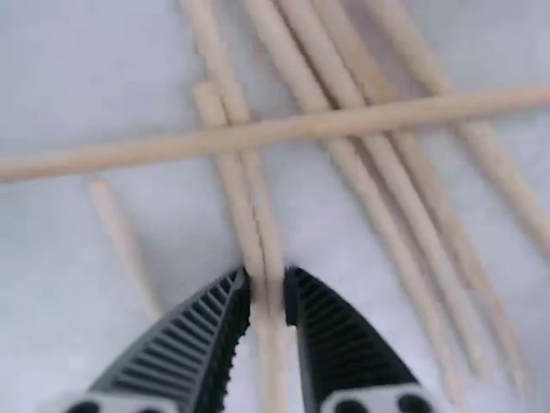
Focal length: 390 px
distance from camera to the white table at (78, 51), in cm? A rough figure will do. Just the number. 9
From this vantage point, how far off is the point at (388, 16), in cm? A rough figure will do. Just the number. 10
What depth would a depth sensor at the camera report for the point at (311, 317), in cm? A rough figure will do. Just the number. 10
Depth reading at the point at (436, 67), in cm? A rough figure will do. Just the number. 10
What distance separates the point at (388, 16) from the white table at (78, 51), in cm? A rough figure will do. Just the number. 8
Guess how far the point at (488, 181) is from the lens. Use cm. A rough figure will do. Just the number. 12
